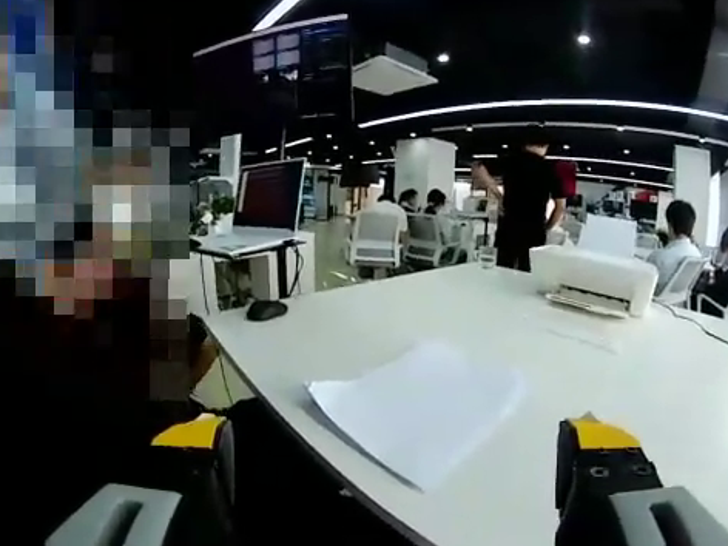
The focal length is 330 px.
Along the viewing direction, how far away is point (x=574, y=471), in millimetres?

67

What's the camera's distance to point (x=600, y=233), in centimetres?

96.3

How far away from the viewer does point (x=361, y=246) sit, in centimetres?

316.1

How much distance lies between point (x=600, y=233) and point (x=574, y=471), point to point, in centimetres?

122.5

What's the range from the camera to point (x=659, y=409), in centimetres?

30.5

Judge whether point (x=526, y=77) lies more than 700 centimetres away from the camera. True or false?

false

